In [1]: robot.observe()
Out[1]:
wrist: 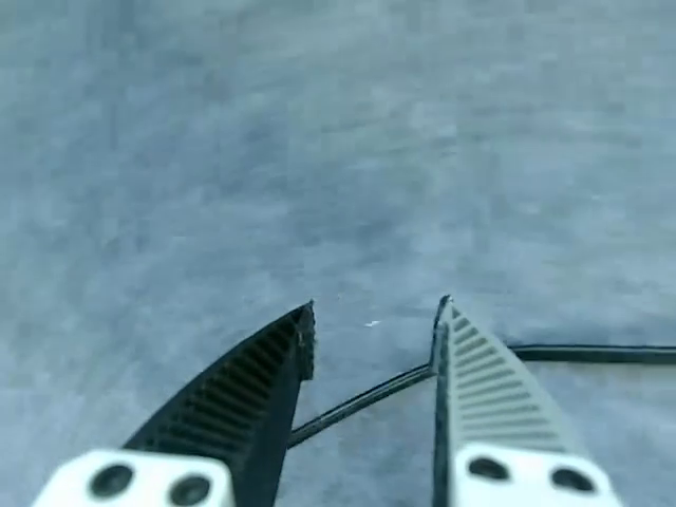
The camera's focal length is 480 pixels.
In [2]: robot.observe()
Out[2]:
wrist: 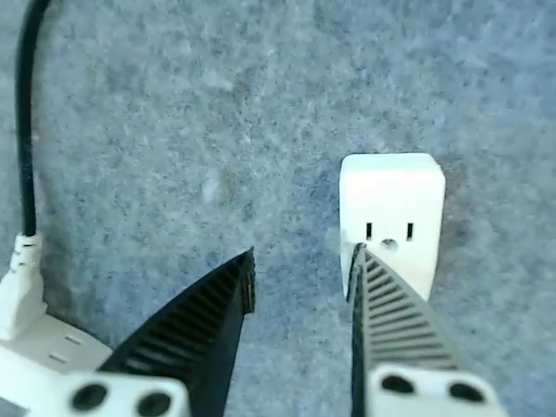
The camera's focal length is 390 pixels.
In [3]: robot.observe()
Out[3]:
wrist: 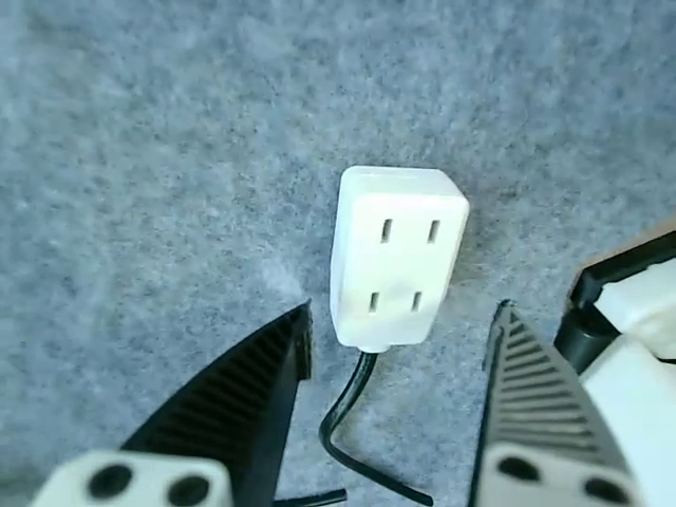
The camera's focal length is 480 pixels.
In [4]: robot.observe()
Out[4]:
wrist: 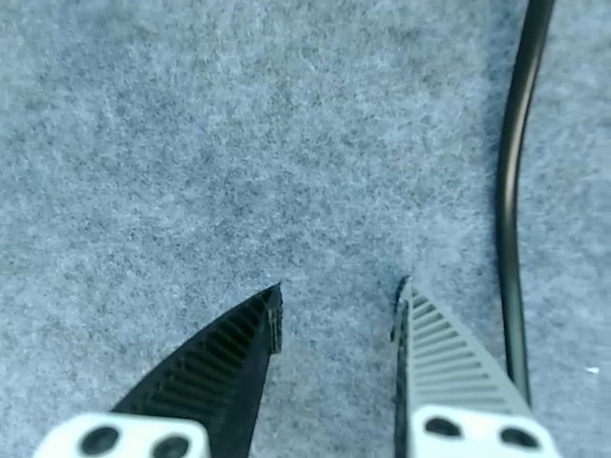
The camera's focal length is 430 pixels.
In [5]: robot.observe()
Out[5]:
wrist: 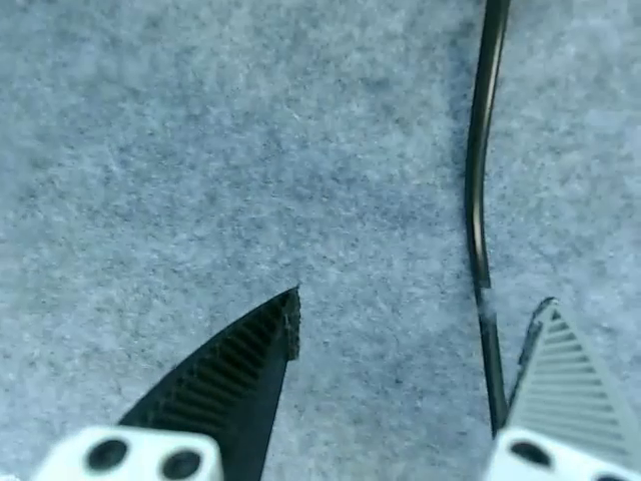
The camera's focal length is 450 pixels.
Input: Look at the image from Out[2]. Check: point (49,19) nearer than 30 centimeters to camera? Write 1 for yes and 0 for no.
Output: 1
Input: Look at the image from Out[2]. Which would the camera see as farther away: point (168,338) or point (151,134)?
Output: Between point (151,134) and point (168,338), the one that lies farther from the camera is point (151,134).
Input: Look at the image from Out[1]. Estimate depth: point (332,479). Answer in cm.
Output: Seen from the camera, point (332,479) lies at a depth of 19.1 centimeters.
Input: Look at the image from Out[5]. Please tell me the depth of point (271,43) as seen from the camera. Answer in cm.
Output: Point (271,43) appears at a camera distance of 13.2 centimeters.
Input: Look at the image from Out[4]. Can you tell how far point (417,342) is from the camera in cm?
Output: The z-distance from the camera to point (417,342) is 10.3 centimeters.
